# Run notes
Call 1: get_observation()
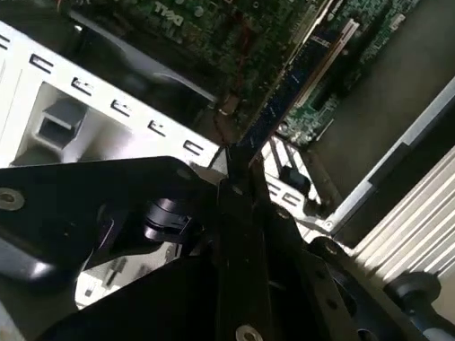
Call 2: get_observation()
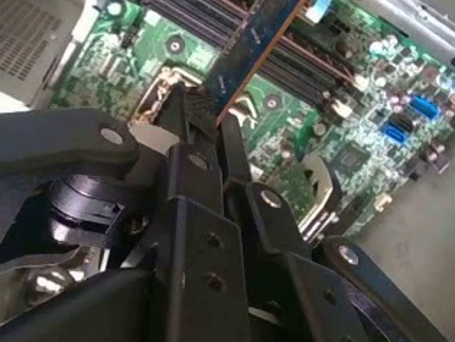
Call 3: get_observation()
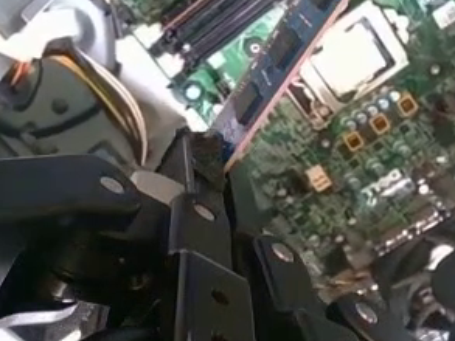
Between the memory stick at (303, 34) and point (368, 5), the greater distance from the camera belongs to point (368, 5).
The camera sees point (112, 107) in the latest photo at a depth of 36 cm.
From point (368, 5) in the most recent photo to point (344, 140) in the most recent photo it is 8 cm.
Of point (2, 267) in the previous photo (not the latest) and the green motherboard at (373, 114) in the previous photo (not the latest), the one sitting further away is the green motherboard at (373, 114) in the previous photo (not the latest).
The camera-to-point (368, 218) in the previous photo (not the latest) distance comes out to 43 cm.
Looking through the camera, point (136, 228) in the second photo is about 11 cm away.
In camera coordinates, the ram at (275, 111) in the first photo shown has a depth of 15 cm.
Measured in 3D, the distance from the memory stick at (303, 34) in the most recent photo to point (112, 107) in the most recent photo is 23 cm.
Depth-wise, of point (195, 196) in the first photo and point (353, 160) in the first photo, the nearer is point (195, 196) in the first photo.
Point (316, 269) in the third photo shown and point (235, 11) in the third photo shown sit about 18 cm from each other.
